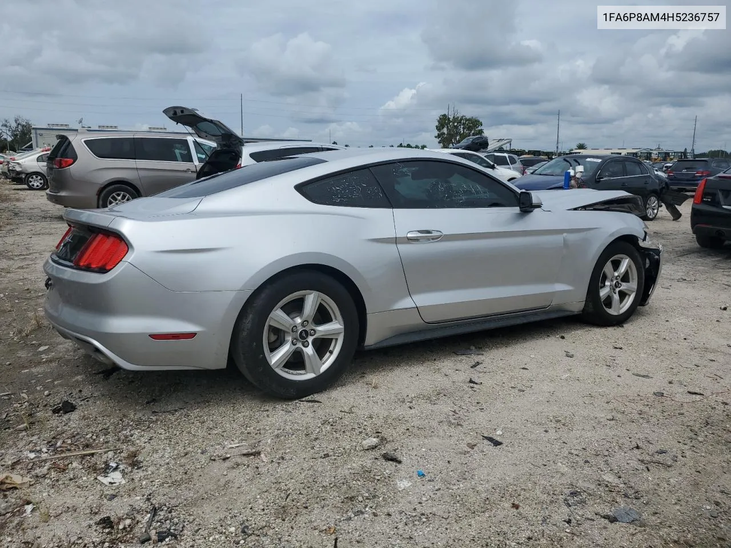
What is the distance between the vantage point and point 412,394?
370 centimetres

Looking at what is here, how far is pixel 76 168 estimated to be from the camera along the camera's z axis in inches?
434

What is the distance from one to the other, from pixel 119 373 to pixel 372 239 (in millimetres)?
1884

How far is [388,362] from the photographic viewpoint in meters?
4.28

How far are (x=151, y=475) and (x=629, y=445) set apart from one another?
2325 mm

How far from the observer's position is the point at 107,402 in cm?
355

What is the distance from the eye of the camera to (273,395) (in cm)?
350

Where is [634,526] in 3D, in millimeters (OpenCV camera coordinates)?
(1066, 1003, 2412)

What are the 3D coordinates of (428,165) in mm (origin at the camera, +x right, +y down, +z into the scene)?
(442, -757, 4254)

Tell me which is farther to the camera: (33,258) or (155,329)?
(33,258)

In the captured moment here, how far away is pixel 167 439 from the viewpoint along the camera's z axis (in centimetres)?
312

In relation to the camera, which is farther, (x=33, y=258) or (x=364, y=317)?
(x=33, y=258)

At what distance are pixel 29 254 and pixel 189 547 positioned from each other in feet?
24.3

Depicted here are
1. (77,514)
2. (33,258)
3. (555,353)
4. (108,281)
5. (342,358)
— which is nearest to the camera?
(77,514)

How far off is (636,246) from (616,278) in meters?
0.39

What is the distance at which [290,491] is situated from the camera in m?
2.66

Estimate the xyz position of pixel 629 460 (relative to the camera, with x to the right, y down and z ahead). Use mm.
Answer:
(1261, 895, 2908)

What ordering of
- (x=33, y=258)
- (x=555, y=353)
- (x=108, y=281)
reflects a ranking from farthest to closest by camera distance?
(x=33, y=258), (x=555, y=353), (x=108, y=281)

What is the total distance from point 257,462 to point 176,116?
5.68m

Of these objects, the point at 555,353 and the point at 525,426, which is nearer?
the point at 525,426

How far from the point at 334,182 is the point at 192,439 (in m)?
1.74

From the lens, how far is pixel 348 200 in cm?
381

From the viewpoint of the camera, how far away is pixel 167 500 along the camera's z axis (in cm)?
258
